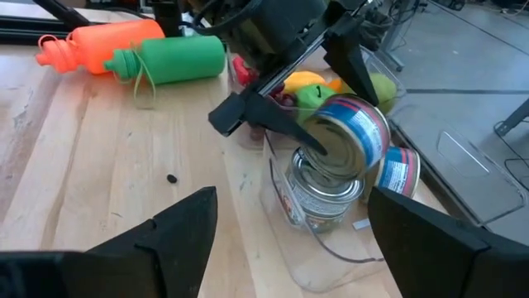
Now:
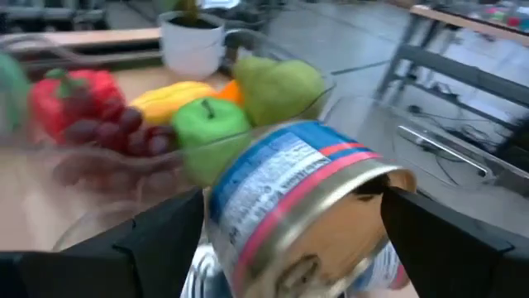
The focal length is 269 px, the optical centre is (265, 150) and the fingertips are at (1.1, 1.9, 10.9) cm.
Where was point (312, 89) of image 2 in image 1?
[386, 94]
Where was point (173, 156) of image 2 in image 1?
[294, 109]
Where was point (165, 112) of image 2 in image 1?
[293, 87]
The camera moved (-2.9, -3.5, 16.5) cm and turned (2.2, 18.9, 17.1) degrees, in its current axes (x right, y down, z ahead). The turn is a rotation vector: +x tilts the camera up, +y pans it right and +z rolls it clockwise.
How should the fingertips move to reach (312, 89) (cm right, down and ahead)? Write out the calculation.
Match in image 1: (386, 94)
Lens distortion: small
Without the rotation = (386, 94) rotated by (-2.2, -18.9, -17.1) degrees = (273, 91)
Parallax in x = 273 − 312 = -39 px
Pixels from centre = 273 − 265 = 8 px
Depth = (focal length × move right − pixels from centre × move ahead) / parallax = (269 × (-2.9) − 8 × 16.5) / (-39) = (-780.1 − 132) / (-39) = -912.1 / (-39) = 23.4 cm
Right of the camera = (x − centre x) × depth / focal length = (312 − 265) × 23.4 / 269 = 4.1 cm
Down from the camera = (y − centre y) × depth / focal length = (89 − 150) × 23.4 / 269 = -5.3 cm
Offset = (right, down, depth) − fingertips = (4.1, -5.3, 23.4) − (1.1, 1.9, 10.9) = (3.0, -7.2, 12.5) cm
Would the fingertips close on that exact spot? no
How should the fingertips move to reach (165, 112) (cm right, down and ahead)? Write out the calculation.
Match in image 1: (293, 87)
Lens distortion: small
Without the rotation = (293, 87) rotated by (-2.2, -18.9, -17.1) degrees = (186, 104)
Parallax in x = 186 − 165 = 21 px
Pixels from centre = 186 − 265 = -79 px
Depth = (focal length × move right − pixels from centre × move ahead) / parallax = (269 × (-2.9) − (-79) × 16.5) / 21 = (-780.1 − (-1303.5)) / 21 = 523.4 / 21 = 24.9 cm
Right of the camera = (x − centre x) × depth / focal length = (165 − 265) × 24.9 / 269 = -9.3 cm
Down from the camera = (y − centre y) × depth / focal length = (112 − 150) × 24.9 / 269 = -3.5 cm
Offset = (right, down, depth) − fingertips = (-9.3, -3.5, 24.9) − (1.1, 1.9, 10.9) = (-10.4, -5.4, 14.0) cm
Would the fingertips close on that exact spot? no
